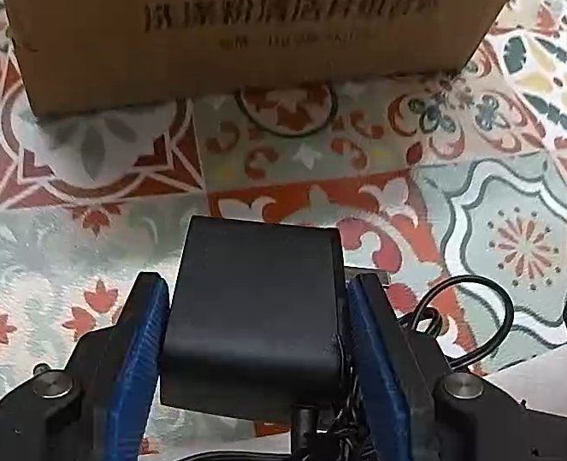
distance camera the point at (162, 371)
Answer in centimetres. About 11.0 centimetres.
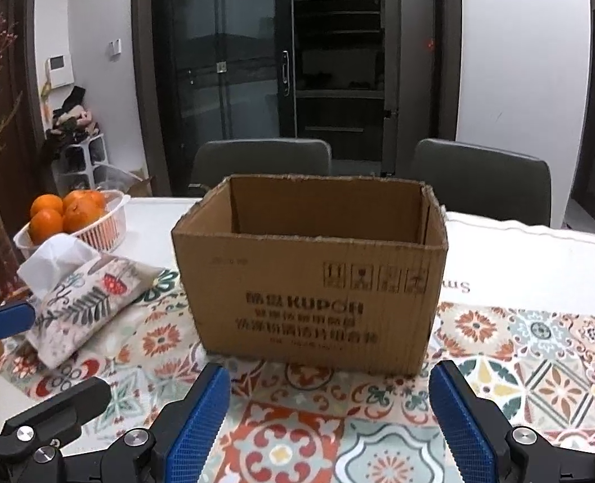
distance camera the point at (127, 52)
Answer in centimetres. About 149.9 centimetres.
